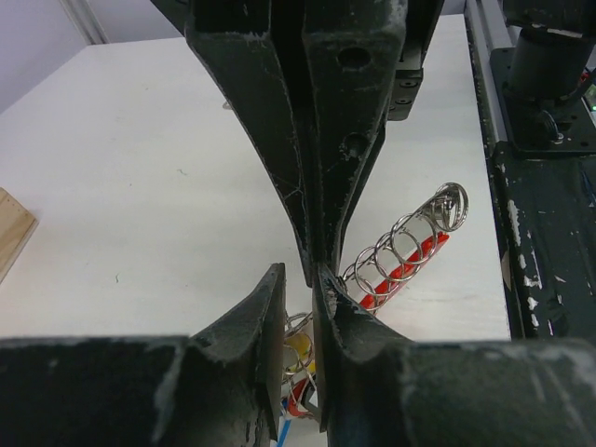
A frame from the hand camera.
* **the spot at pixel <250, 310> vs the spot at pixel <458, 69> nearer:** the spot at pixel <250, 310>
* **deeper object, the spot at pixel <457, 236> vs the spot at pixel <472, 137>:** the spot at pixel <472, 137>
* **range the spot at pixel <536, 215> to the spot at pixel <458, 69>:** 10 in
* **the spot at pixel <397, 317> z-depth:** 10 in
* **nearer of the spot at pixel <536, 215> and the spot at pixel <485, 332>:** the spot at pixel <485, 332>
* **the spot at pixel <397, 317>–the spot at pixel <485, 332> distance:** 2 in
